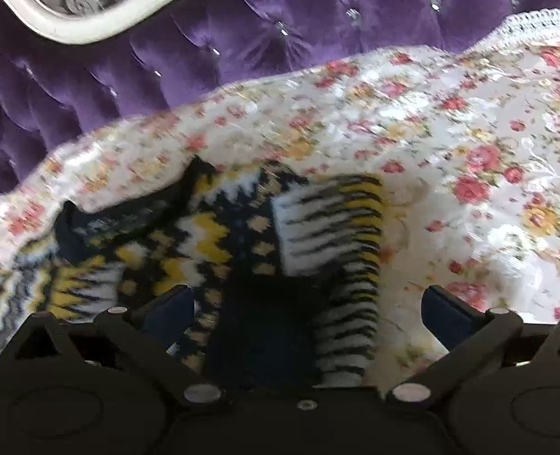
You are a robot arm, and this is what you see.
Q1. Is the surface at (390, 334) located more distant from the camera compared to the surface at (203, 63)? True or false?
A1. false

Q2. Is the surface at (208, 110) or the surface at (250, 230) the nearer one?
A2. I'd say the surface at (250, 230).

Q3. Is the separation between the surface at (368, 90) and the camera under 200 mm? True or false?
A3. false

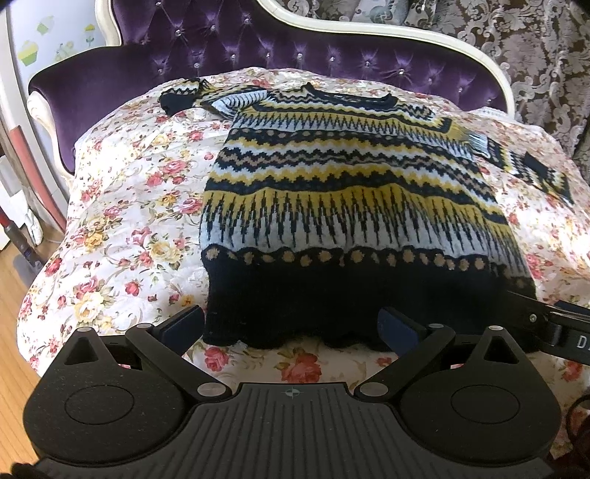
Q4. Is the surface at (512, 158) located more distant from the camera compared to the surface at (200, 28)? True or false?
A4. false

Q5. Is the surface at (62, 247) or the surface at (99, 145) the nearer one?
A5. I'd say the surface at (62, 247).

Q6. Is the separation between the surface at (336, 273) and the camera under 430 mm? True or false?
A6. true

